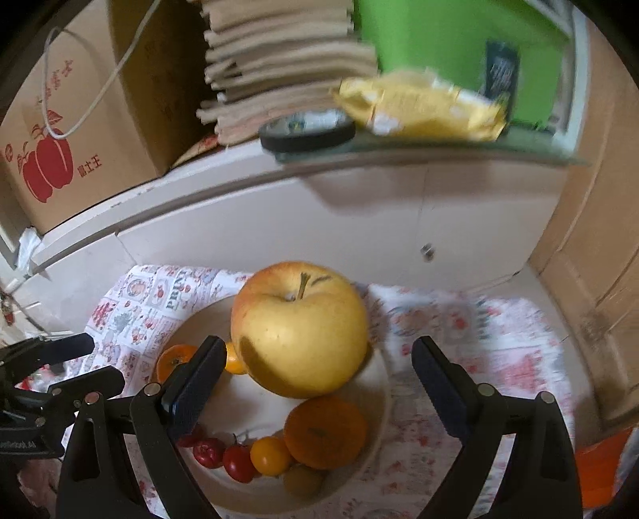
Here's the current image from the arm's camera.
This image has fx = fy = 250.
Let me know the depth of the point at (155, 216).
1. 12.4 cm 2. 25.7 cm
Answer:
2.
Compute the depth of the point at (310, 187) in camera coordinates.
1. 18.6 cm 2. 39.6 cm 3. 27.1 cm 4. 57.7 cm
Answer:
3.
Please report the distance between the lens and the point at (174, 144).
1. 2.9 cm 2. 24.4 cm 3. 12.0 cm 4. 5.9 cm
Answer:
2.
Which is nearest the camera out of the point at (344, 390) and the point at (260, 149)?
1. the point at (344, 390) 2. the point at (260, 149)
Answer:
1.
